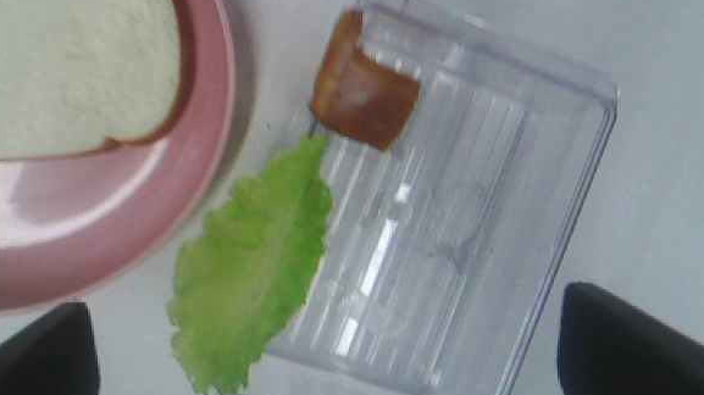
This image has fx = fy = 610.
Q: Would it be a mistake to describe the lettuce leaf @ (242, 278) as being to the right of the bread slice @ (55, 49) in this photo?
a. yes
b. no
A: b. no
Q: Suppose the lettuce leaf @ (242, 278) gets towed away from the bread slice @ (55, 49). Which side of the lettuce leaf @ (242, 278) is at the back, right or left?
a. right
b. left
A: b. left
